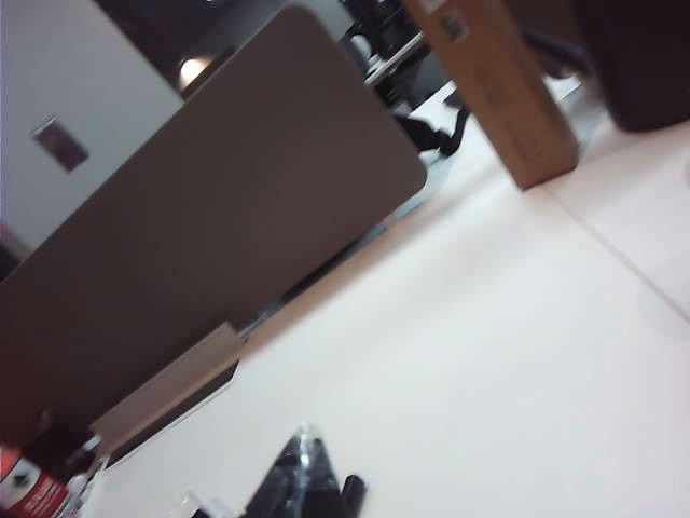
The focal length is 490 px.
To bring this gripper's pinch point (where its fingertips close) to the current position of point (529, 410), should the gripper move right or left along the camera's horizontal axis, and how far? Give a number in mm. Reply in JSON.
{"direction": "right", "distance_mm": 129}

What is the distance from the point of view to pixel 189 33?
3.887m

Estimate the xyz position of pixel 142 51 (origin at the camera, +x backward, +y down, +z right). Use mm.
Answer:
(-3678, -1537, -1555)

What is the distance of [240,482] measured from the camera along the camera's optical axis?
509mm

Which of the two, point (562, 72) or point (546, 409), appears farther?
point (562, 72)

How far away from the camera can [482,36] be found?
1.608 feet

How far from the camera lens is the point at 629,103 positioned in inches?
19.62

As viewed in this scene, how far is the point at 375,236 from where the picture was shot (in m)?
0.827

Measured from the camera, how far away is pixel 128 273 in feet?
2.671

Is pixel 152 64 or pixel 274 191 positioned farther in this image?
pixel 152 64

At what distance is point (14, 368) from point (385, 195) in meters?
0.745

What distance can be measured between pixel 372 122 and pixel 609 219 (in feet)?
1.243

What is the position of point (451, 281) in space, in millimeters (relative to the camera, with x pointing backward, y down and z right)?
(-537, 26, 110)

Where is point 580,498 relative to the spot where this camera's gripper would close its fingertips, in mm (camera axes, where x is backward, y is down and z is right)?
(-167, 91, 131)

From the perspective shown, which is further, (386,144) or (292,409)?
(386,144)

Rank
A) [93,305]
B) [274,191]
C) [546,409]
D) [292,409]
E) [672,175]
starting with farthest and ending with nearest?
[93,305]
[274,191]
[292,409]
[672,175]
[546,409]

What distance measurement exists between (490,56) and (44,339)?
851 millimetres

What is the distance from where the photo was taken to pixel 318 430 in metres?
0.489

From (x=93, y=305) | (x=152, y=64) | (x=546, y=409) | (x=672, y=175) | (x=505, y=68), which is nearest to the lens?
(x=546, y=409)

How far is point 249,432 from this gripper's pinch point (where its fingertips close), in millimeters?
531

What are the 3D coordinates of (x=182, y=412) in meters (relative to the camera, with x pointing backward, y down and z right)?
(-0.802, 0.253, -0.274)

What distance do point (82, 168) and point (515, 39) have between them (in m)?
3.553

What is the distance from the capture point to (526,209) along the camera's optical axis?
0.544 meters

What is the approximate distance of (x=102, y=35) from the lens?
352.2 cm

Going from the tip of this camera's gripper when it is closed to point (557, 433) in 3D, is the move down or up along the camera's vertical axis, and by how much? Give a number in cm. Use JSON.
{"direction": "down", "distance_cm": 7.1}

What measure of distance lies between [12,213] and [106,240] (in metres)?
3.055

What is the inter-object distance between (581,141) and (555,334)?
313mm
